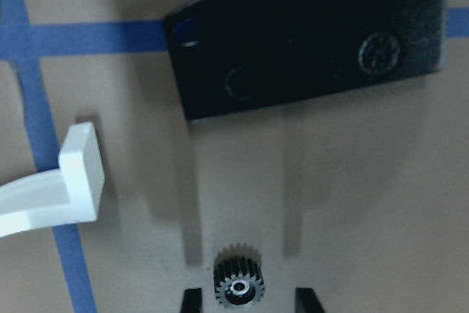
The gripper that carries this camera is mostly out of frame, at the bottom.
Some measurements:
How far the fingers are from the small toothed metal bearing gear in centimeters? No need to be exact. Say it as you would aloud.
One centimetre
